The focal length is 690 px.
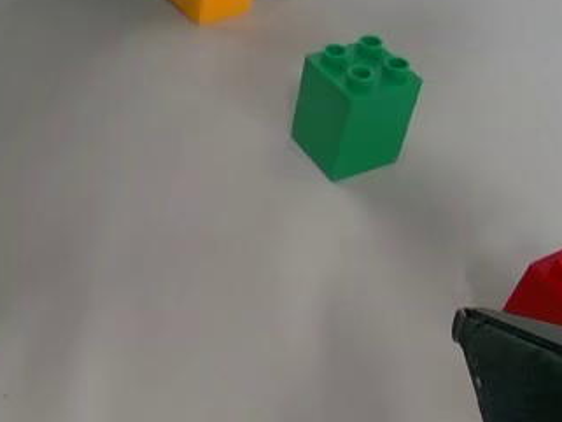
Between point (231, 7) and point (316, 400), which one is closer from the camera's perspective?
point (316, 400)

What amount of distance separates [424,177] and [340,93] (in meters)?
0.053

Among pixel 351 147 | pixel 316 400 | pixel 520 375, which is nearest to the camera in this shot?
pixel 520 375

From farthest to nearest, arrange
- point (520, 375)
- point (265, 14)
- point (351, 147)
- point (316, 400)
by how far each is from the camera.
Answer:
point (265, 14), point (351, 147), point (316, 400), point (520, 375)

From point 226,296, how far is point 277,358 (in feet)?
0.092

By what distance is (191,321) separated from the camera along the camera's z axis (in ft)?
0.711

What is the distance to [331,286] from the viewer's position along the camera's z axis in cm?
23.5

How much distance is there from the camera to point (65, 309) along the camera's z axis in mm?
214

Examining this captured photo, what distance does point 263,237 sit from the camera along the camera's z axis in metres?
0.249

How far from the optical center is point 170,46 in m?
0.330

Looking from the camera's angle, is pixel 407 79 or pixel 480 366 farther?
pixel 407 79

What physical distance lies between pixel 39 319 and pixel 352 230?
0.377ft

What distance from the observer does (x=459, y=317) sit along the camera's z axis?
108 millimetres

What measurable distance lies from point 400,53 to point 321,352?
183 millimetres

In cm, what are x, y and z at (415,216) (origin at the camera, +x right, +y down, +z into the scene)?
(4.9, 0.2, 26.7)

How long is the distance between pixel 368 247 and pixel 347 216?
0.017 metres

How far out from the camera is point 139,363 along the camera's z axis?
0.203 meters

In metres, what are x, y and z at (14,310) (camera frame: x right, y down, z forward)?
(-0.084, 0.031, 0.210)

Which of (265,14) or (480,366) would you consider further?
(265,14)

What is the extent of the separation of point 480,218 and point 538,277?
0.218 feet

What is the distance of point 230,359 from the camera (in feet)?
0.682

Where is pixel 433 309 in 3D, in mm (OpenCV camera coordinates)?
(49, 32, 234)

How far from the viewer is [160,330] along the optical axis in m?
0.213
